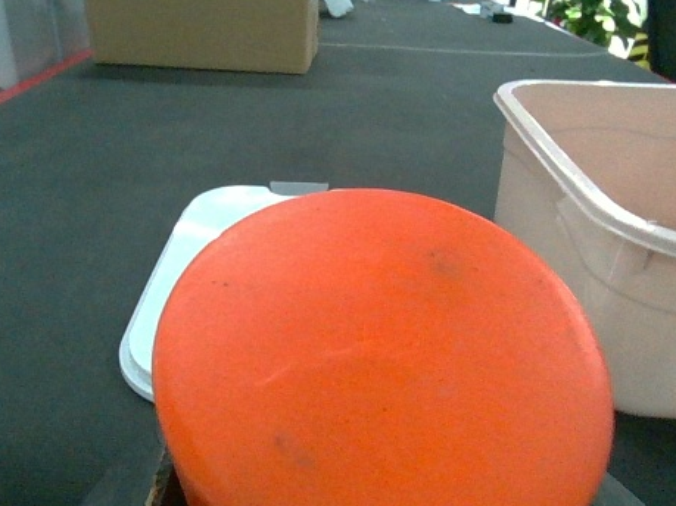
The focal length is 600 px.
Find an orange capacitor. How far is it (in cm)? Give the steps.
Location: (382, 397)
Edge pixels: (153, 398), (611, 398)
Apparent size = 611 - 153 = 458 px
Physical size ~ 4.9 cm
Depth = focal length * physical size / apparent size = 600 * 4.9 / 458 = 6.4 cm
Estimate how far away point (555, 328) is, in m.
0.064
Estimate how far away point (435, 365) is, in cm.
6.1
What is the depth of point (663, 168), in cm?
57.0
